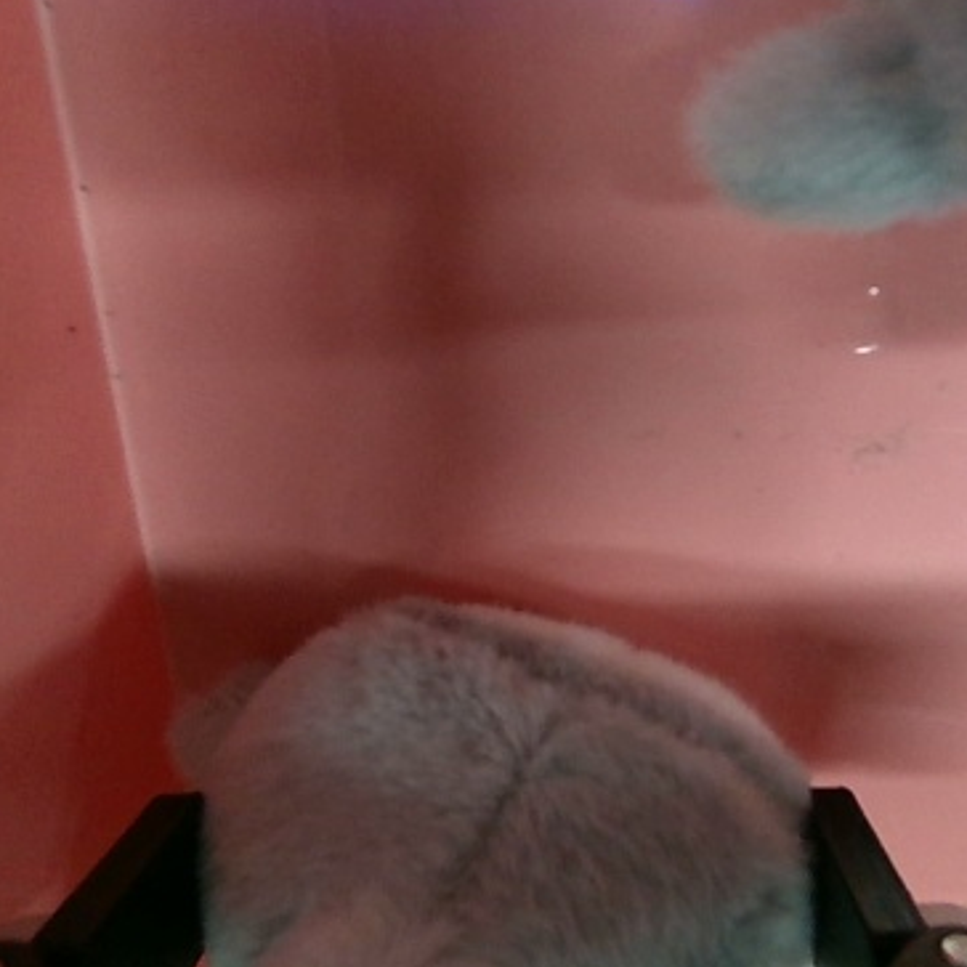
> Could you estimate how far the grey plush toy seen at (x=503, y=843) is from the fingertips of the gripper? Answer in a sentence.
From the fingertips, the distance to the grey plush toy seen at (x=503, y=843) comes to 1.9 inches.
